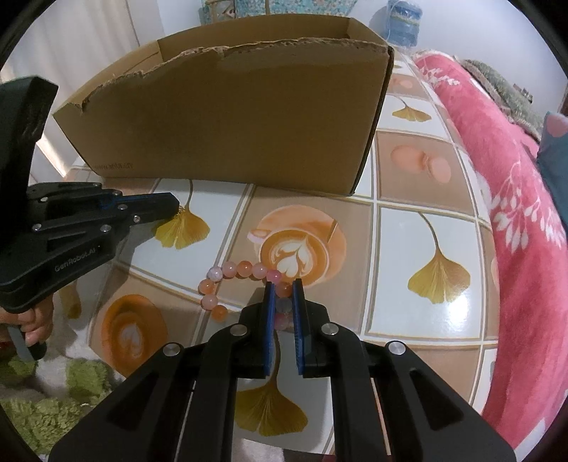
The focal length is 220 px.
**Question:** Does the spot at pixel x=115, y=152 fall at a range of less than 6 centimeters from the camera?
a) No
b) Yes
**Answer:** a

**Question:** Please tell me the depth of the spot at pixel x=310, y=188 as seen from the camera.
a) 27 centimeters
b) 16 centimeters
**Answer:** b

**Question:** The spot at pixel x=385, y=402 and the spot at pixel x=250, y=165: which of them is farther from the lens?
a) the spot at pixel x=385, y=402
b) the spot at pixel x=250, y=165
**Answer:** b

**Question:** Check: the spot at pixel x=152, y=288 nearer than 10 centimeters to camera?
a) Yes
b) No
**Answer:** b

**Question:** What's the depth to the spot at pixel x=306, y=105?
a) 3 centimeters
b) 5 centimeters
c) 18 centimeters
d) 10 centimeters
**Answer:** d

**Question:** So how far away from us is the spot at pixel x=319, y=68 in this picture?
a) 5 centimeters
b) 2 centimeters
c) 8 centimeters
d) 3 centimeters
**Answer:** c

